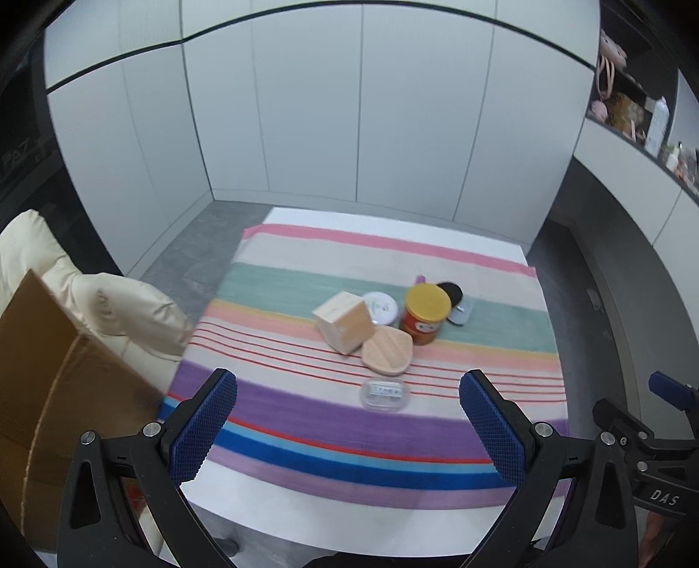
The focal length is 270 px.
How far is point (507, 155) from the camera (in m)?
0.83
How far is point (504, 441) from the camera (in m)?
0.07
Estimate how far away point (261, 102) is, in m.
0.93
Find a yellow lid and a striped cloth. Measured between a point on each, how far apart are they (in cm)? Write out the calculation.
Yellow lid: pixel (428, 302), depth ≈ 31.3 cm
Striped cloth: pixel (299, 428), depth ≈ 27.3 cm
Offset across the image ≈ 20.7 cm
Depth offset = 31.3 − 27.3 = 4.0 cm
Straight-line distance = √(offset across the image² + depth offset²) = √(20.7² + 4.0²) = 21.1 cm
